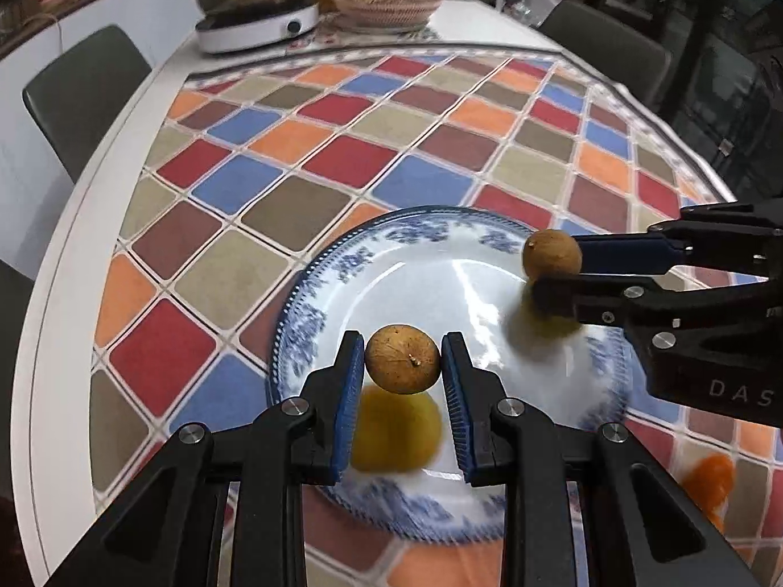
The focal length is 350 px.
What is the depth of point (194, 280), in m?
0.225
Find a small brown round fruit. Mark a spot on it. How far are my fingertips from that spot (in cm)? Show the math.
Where the fingertips would meet: pixel (401, 345), depth ≈ 13.1 cm
Small brown round fruit: pixel (403, 359), depth ≈ 11.8 cm
Forward = object depth − fingertip depth = 11.8 − 13.1 = -1.3 cm
Right of the fingertips ≈ 0.0 cm
Down from the fingertips ≈ 0.2 cm
Straight-line distance = √(forward² + right² + down²) = √((-1.3)² + 0.0² + 0.2²) = 1.3 cm
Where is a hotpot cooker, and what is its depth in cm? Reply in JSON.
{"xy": [258, 15], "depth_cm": 47.6}
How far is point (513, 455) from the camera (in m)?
0.067
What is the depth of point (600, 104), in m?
0.454
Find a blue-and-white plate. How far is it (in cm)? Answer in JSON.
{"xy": [315, 298], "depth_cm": 21.0}
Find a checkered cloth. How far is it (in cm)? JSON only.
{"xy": [349, 163], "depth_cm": 31.0}
